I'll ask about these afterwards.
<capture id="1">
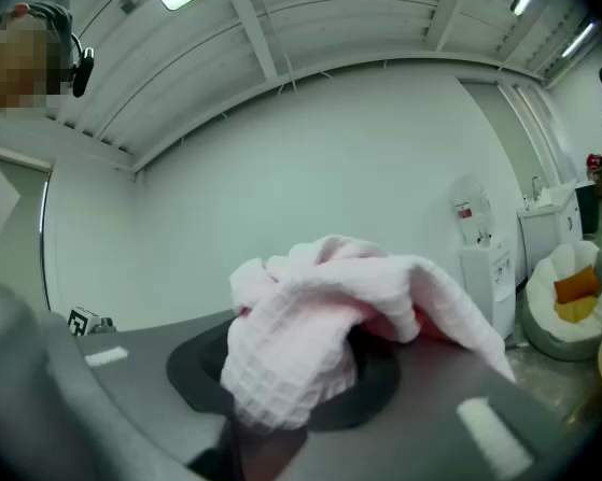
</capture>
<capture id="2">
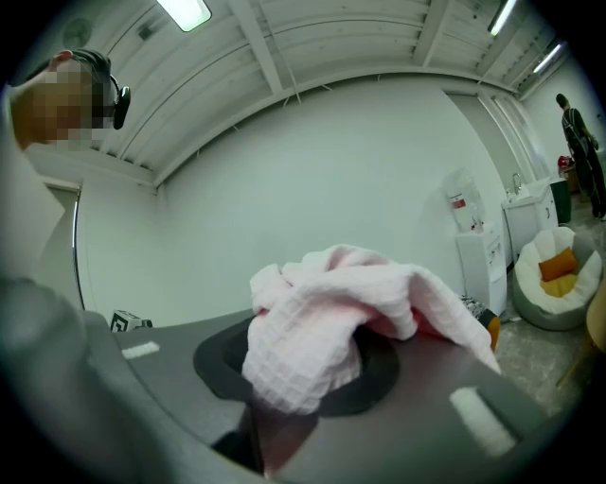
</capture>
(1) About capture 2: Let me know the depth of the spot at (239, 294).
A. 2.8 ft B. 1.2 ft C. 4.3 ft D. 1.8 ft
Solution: C
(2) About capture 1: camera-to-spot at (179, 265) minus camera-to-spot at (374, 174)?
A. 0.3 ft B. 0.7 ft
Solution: B
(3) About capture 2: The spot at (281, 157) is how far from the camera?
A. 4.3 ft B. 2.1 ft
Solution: A
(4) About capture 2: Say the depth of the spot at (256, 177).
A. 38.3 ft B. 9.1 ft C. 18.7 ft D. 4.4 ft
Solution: D
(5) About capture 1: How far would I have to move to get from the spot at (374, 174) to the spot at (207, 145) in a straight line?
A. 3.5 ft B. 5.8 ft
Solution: B
